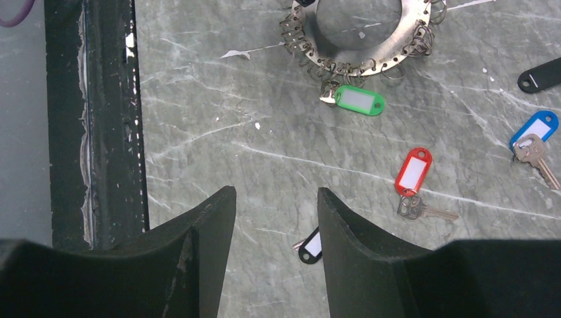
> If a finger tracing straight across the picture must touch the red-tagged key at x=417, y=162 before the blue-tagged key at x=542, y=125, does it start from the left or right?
Left.
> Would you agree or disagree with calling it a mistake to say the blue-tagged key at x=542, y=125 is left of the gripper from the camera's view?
Agree.
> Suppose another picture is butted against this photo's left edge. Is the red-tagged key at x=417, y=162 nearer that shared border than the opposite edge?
No.
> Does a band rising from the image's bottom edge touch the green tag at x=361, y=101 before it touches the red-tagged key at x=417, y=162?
No.
